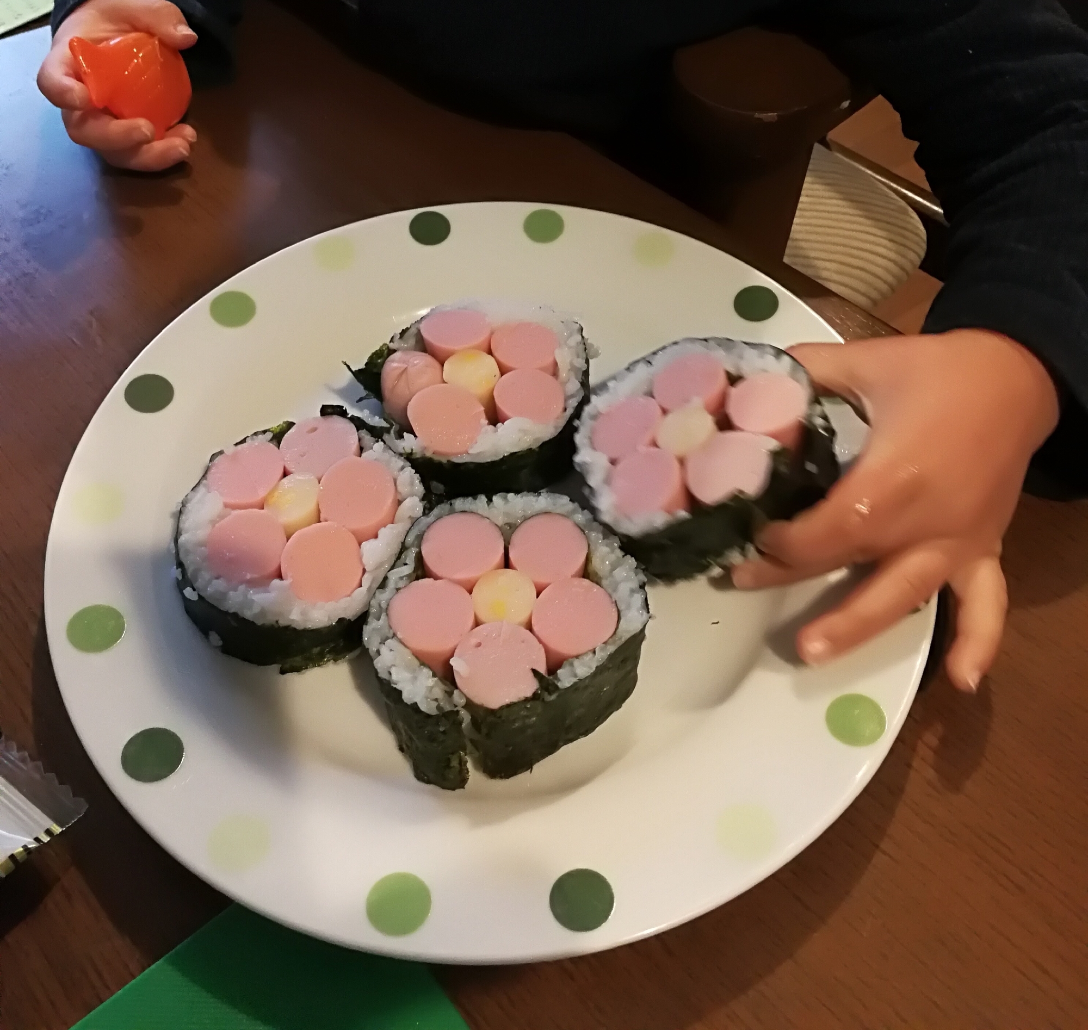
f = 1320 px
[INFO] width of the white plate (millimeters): 193
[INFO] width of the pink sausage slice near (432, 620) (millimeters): 24
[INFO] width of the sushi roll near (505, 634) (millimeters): 64
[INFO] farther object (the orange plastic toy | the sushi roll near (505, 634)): orange plastic toy
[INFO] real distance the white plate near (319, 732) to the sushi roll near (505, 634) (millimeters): 51
